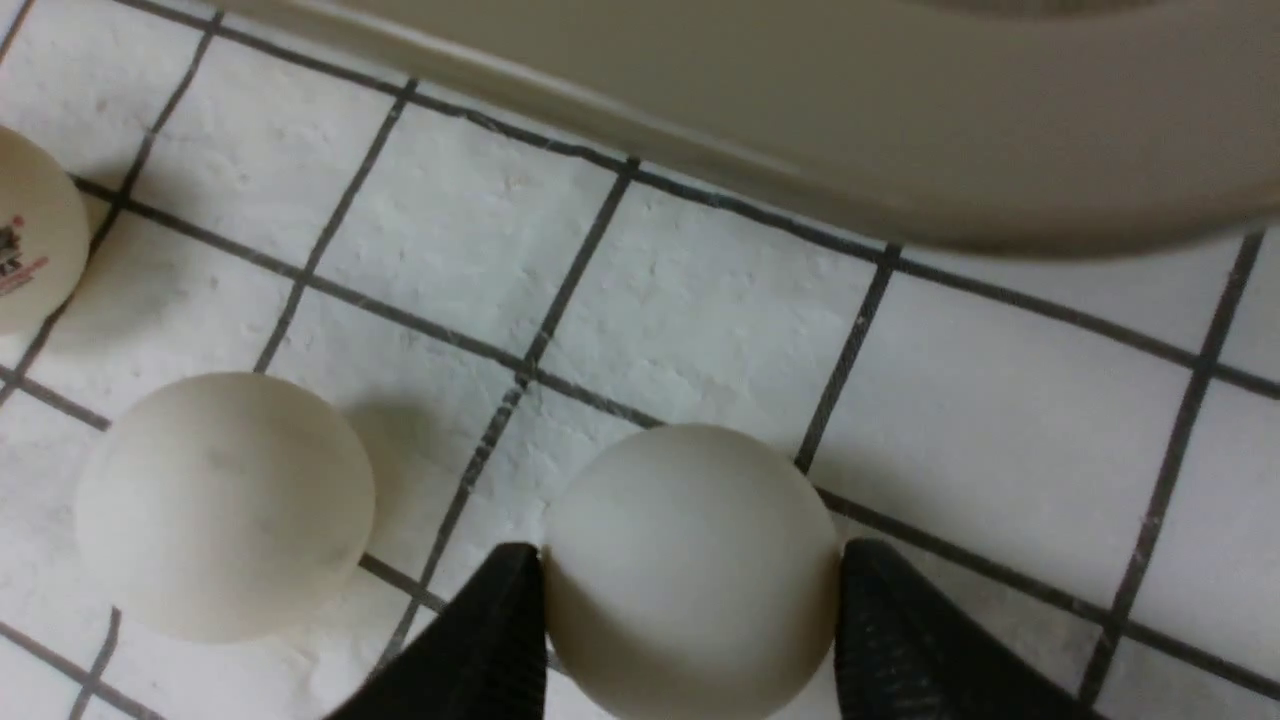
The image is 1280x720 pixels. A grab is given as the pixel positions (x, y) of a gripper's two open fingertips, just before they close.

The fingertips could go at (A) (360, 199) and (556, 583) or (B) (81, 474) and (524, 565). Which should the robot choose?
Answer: B

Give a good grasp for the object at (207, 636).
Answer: [[234, 710], [333, 336]]

